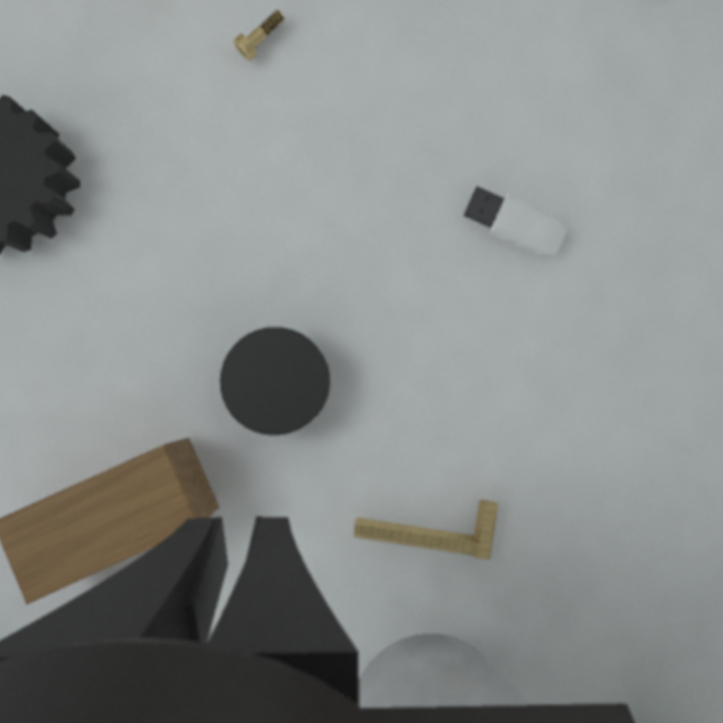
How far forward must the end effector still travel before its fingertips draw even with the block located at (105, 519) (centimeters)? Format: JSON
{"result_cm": 5.4}
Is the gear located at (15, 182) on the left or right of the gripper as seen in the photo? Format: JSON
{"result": "left"}
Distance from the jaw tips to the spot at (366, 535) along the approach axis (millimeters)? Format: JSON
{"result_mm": 73}
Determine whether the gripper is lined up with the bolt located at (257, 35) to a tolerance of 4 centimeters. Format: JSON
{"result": false}
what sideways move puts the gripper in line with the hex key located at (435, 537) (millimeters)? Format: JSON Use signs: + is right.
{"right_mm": 53}
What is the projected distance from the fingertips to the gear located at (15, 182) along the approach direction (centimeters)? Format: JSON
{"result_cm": 12.2}
